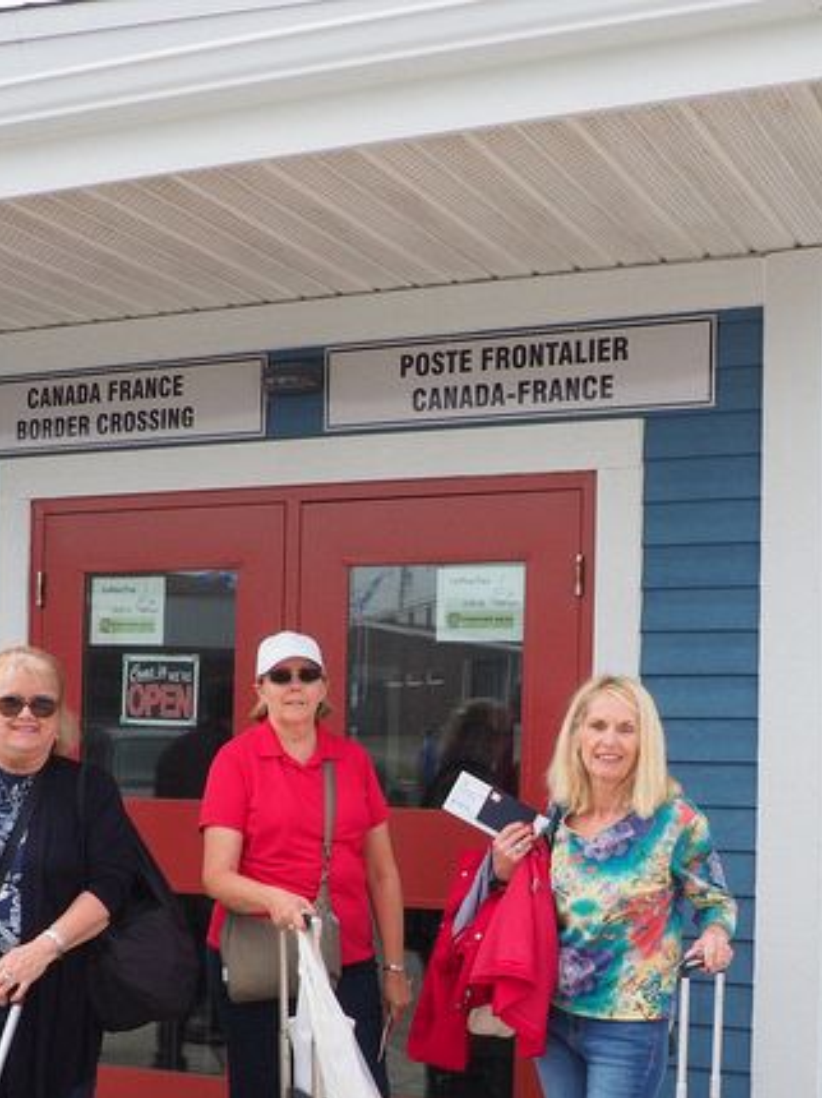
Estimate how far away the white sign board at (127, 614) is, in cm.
580.5
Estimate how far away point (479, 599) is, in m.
5.250
